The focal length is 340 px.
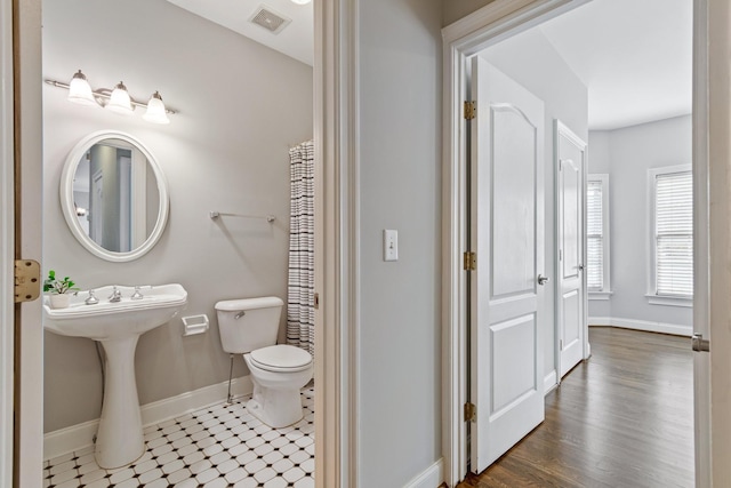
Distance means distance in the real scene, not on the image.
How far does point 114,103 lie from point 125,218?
0.67 metres

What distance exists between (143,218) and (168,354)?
90cm

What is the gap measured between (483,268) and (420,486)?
40.2 inches

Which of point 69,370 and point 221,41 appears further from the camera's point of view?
point 221,41

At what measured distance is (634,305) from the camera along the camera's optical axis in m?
4.81

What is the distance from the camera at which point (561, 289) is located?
113 inches

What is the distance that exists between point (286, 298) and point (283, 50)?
6.64 ft

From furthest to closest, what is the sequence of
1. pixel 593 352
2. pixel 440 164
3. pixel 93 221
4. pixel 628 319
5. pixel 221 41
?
pixel 628 319, pixel 593 352, pixel 221 41, pixel 93 221, pixel 440 164

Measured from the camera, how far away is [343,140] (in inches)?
48.7

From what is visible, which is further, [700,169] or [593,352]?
[593,352]

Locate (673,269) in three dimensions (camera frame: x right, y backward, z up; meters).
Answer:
(4.07, -4.54, -0.33)

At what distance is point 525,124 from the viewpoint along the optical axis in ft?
6.73

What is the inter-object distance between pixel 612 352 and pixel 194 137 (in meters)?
4.56

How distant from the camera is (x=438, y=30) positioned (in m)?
1.63

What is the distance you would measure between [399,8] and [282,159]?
1627 mm

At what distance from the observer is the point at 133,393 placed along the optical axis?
6.19ft

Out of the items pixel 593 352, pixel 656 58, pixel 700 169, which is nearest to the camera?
pixel 700 169

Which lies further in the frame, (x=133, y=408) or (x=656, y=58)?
(x=656, y=58)

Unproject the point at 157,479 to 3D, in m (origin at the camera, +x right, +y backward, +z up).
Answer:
(-1.02, -1.68, -1.15)

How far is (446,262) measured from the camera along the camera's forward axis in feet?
5.35

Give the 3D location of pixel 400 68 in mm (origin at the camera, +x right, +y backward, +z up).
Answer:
(147, -1452, 743)

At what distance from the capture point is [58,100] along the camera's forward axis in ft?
6.15

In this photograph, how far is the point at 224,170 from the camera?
8.25 feet
